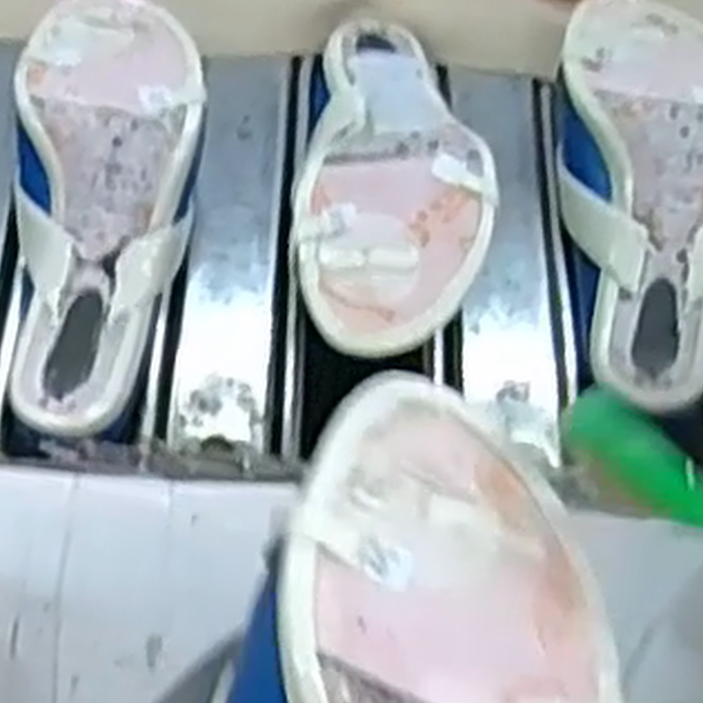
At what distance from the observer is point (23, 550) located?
513mm

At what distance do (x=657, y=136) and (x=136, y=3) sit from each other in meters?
0.263

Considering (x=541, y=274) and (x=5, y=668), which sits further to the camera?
(x=541, y=274)

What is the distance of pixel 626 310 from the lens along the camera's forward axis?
61.9 cm

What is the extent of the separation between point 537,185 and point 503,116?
0.047m

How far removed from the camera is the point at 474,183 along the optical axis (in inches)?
23.49

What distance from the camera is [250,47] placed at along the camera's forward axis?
719mm

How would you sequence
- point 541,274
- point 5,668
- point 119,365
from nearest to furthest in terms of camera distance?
point 5,668
point 119,365
point 541,274

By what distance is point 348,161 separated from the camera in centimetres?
59.8

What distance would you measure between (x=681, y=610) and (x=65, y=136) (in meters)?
0.331

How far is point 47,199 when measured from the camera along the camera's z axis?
60.2 centimetres

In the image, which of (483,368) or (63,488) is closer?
(63,488)

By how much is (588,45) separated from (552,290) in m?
0.125

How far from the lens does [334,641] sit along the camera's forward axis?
297mm

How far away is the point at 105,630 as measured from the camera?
50.6 cm

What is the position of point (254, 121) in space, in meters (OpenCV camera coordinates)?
(-0.051, -0.120, 0.687)

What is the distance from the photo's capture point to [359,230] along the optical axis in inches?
22.84

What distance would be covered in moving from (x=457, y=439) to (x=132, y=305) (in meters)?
0.274

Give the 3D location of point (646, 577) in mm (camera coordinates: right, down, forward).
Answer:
(106, 81, 485)

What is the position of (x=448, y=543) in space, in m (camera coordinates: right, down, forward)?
(0.023, 0.047, 0.325)

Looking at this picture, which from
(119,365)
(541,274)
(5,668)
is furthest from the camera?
(541,274)

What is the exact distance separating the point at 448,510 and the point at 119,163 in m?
0.314
